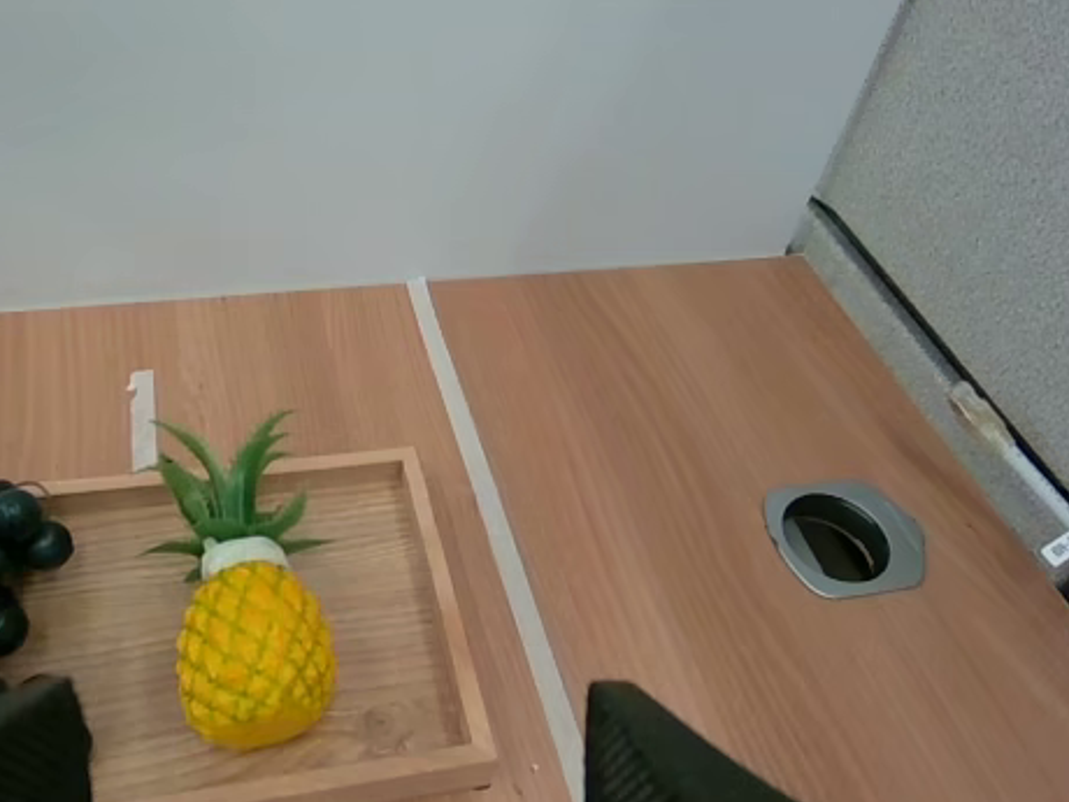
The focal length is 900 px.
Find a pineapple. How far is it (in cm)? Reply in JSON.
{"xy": [254, 668], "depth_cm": 31.4}
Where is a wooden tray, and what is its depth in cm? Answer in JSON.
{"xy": [403, 728], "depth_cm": 36.3}
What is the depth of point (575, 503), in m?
0.455
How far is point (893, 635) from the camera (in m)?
0.419
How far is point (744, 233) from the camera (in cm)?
59.0
